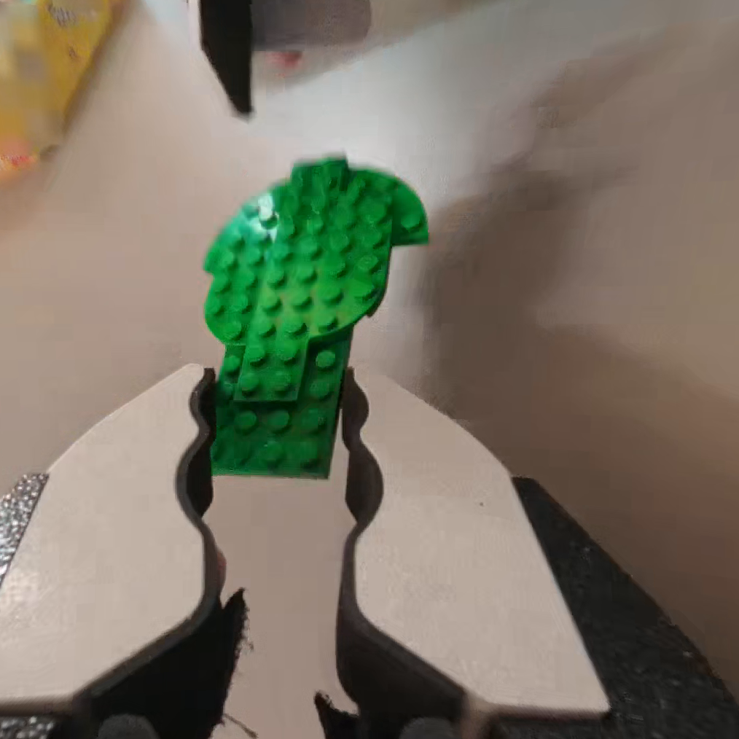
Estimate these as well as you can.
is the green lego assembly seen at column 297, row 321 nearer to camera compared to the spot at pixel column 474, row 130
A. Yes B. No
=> A. Yes
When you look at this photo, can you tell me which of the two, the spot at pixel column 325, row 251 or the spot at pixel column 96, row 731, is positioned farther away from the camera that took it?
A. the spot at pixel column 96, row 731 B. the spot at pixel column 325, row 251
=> B. the spot at pixel column 325, row 251
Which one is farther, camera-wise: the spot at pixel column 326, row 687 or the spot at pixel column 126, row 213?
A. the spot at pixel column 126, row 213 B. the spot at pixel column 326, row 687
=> A. the spot at pixel column 126, row 213
